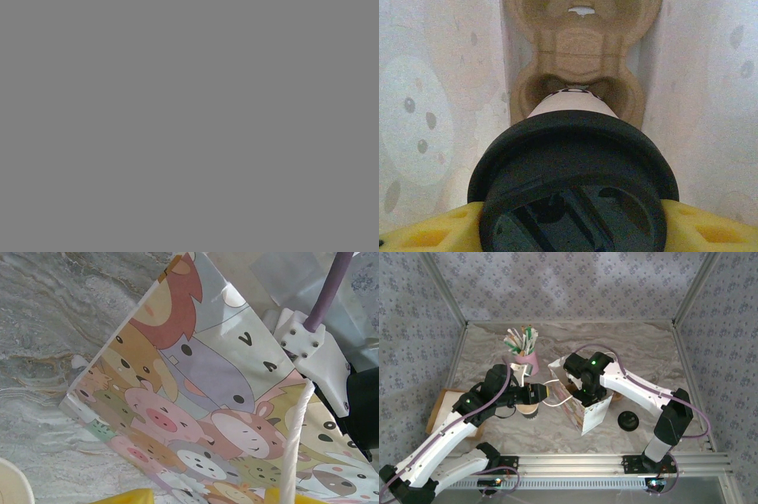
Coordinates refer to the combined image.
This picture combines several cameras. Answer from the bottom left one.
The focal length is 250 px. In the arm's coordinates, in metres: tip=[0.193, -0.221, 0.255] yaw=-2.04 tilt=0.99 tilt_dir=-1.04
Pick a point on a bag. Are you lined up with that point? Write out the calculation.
Bag: pixel (190, 400)
Going straight down, the gripper lands at: (67, 497)
Error right in the picture ≈ 0.022 m
Error up in the picture ≈ 0.060 m
Picture right, in the arm's axes = (cos(yaw), sin(yaw)) = (cos(-2.04), sin(-2.04)) = (-0.452, -0.892)
Picture up, in the arm's axes = (-sin(yaw), cos(yaw)) = (0.892, -0.452)
Move = error right · picture right + error up · picture up = 0.022 · (-0.452, -0.892) + 0.060 · (0.892, -0.452) = (0.044, -0.047) m
New position = tip + move = (0.193, -0.221) + (0.044, -0.047) = (0.237, -0.268) m
Length of the move = √(0.044² + (-0.047)²) = 0.064 m
Lined up (within 0.02 m)? 0.064 ≥ 0.02, so no
